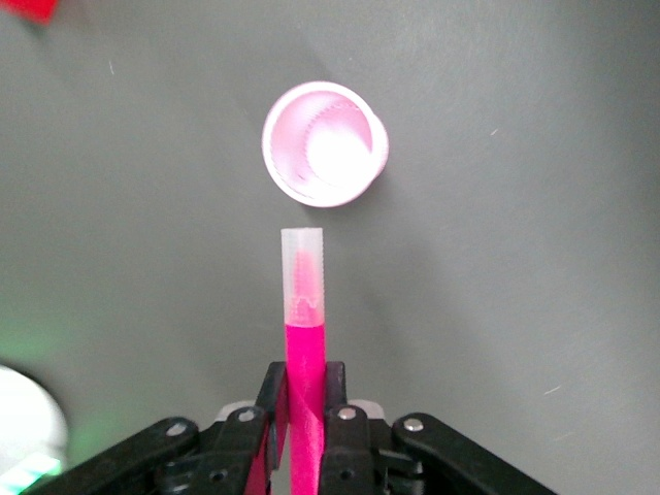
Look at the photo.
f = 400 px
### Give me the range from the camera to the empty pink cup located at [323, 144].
389mm

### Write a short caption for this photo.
Robot gripper at work over a grey surface

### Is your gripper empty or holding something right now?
It is holding something between its fingers.

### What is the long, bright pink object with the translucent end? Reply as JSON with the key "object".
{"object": "marker"}

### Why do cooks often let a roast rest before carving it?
Resting helps the meat hold on to its juices, so less runs out when it is cut.

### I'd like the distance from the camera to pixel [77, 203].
474mm

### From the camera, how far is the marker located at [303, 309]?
147mm

